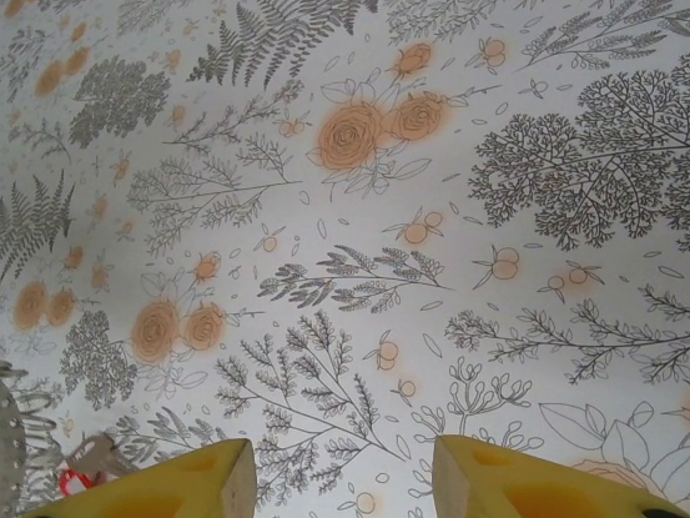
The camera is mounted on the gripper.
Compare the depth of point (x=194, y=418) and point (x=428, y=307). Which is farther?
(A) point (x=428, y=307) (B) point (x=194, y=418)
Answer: B
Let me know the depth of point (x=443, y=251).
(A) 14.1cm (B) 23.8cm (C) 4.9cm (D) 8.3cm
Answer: B
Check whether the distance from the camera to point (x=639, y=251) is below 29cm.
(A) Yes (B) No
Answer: A
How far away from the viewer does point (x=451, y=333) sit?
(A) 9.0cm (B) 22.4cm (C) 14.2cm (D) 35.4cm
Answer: B
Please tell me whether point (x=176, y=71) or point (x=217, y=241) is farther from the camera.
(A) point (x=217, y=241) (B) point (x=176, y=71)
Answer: B
